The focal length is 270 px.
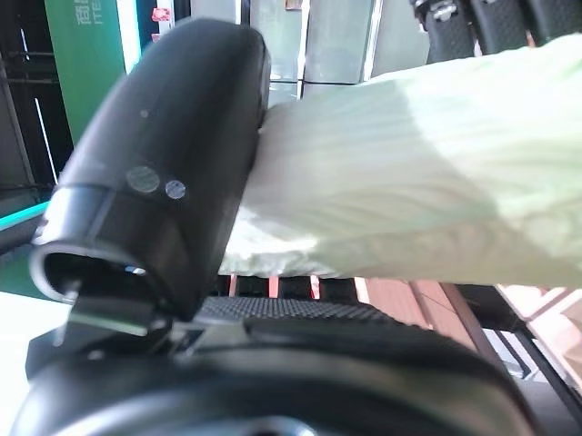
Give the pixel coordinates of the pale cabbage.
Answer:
(410, 182)

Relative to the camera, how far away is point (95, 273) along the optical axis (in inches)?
2.15
